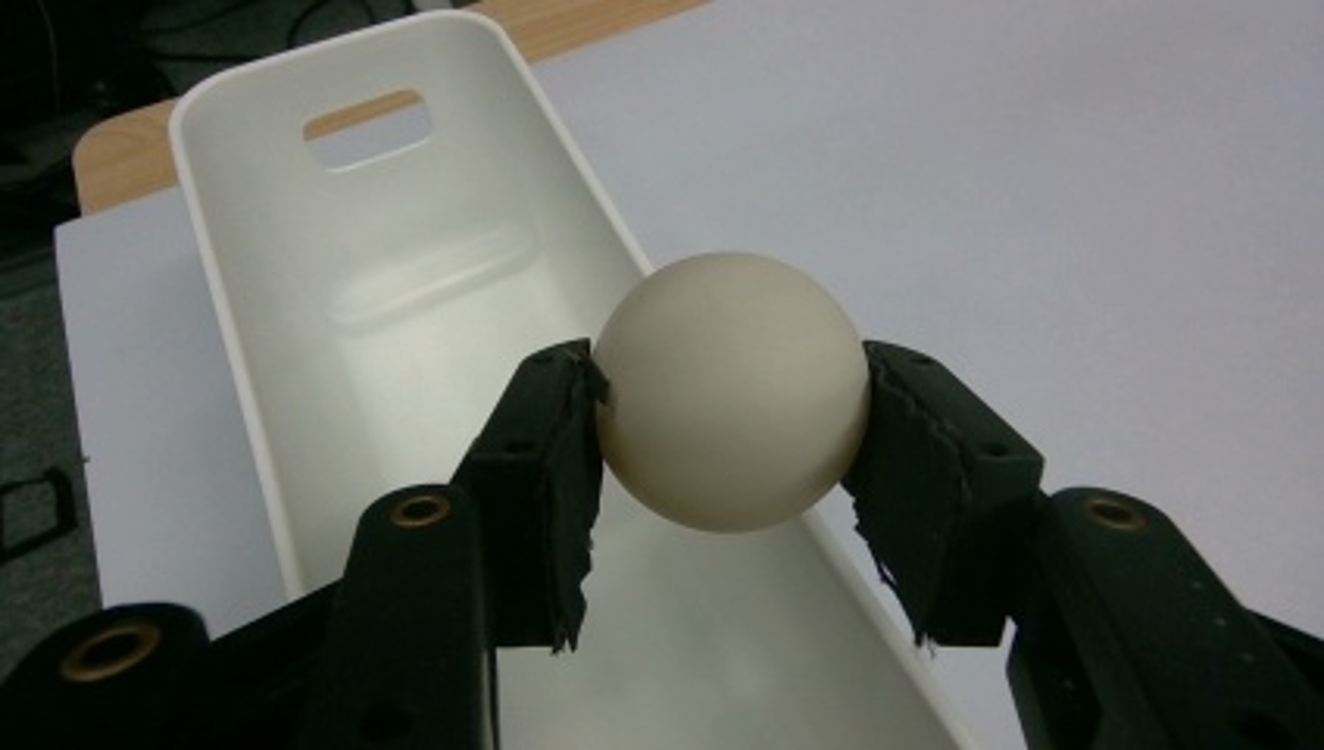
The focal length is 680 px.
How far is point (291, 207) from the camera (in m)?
0.233
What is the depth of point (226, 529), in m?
0.228
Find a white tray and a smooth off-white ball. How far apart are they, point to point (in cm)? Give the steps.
White tray: pixel (419, 251), depth ≈ 27.2 cm
Smooth off-white ball: pixel (729, 351), depth ≈ 8.8 cm
Offset across the image ≈ 11.6 cm
Depth offset = 27.2 − 8.8 = 18.4 cm
Distance = √(offset across the image² + depth offset²) = √(11.6² + 18.4²) = 21.8 cm
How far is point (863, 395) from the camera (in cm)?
9.4
